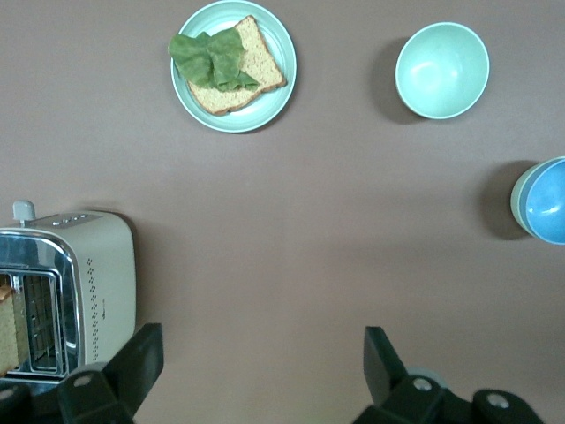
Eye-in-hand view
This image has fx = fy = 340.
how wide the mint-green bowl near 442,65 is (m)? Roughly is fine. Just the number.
0.13
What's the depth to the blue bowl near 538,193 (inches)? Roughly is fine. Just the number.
22
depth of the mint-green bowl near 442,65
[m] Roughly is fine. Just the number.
0.54
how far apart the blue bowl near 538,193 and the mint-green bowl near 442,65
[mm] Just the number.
260
